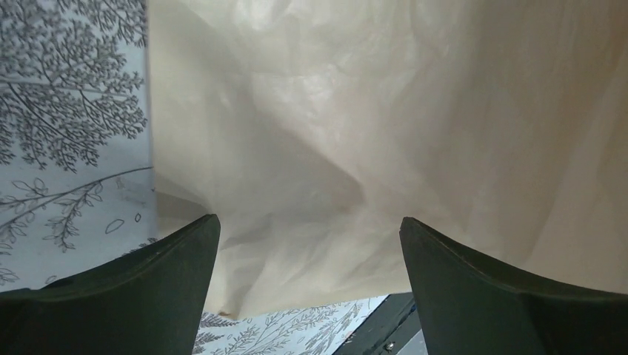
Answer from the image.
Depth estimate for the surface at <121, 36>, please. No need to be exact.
0.10 m
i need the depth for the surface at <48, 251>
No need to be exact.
0.12 m
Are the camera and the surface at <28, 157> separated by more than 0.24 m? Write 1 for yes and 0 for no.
0
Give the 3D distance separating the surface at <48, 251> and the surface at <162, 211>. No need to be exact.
0.04 m
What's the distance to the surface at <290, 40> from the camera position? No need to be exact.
0.12 m
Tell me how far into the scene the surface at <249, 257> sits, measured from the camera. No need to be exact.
0.18 m
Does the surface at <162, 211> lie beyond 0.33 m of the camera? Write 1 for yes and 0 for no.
0
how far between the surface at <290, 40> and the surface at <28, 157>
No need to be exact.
0.10 m
